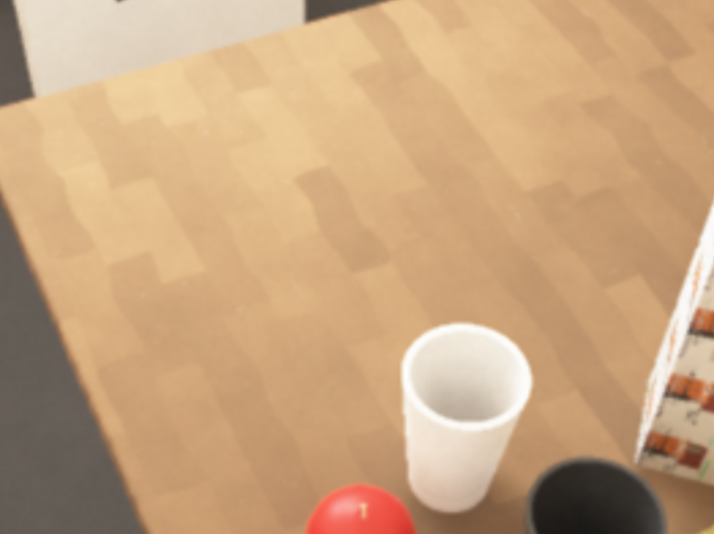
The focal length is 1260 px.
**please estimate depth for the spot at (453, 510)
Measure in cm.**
About 72.5 cm.

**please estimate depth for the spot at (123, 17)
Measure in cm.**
About 189.9 cm.

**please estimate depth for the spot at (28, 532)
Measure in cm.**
About 150.9 cm.

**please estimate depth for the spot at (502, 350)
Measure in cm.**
About 68.3 cm.

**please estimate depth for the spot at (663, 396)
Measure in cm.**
About 69.7 cm.

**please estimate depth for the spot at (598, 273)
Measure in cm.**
About 85.0 cm.

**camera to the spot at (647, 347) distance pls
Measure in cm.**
The depth is 81.0 cm.

